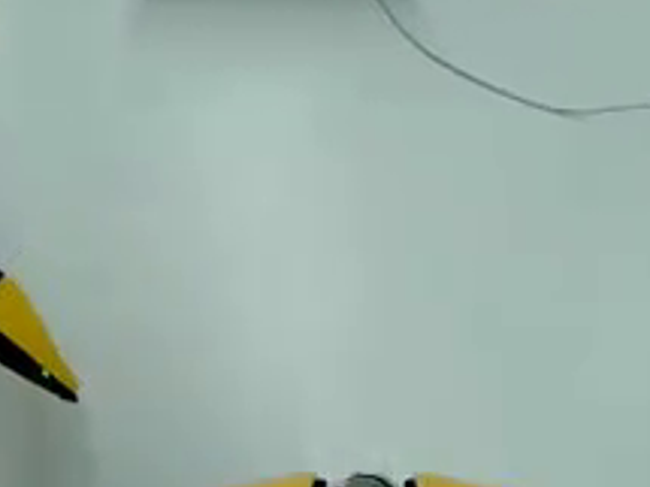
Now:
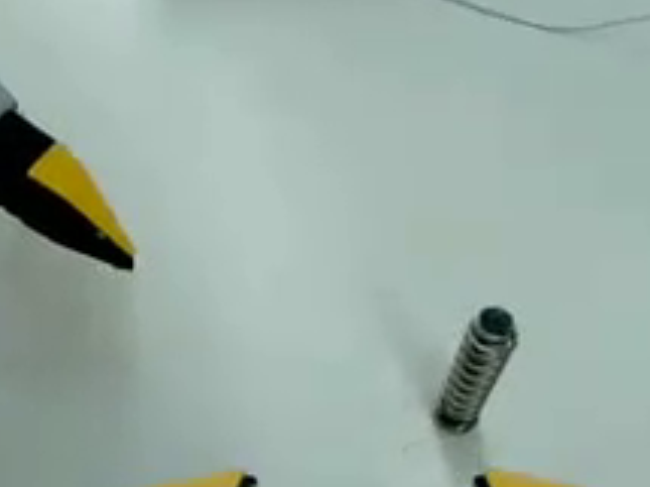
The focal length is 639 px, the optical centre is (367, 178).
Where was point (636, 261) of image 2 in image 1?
[586, 406]
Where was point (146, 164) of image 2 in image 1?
[112, 259]
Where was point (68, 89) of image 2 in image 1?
[45, 156]
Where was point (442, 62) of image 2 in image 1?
[429, 149]
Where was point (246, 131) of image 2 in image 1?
[214, 227]
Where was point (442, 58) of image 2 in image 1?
[429, 145]
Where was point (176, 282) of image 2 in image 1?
[128, 398]
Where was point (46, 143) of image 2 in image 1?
out of view
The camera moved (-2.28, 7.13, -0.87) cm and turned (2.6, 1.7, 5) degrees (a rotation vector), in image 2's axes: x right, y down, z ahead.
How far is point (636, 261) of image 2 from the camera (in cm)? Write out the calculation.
In image 1: (586, 406)
Lens distortion: too large to triangulate
Depth ~ 28.2 cm
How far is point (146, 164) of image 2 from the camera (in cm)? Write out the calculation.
In image 1: (112, 259)
Lens distortion: too large to triangulate
Depth ~ 30.1 cm
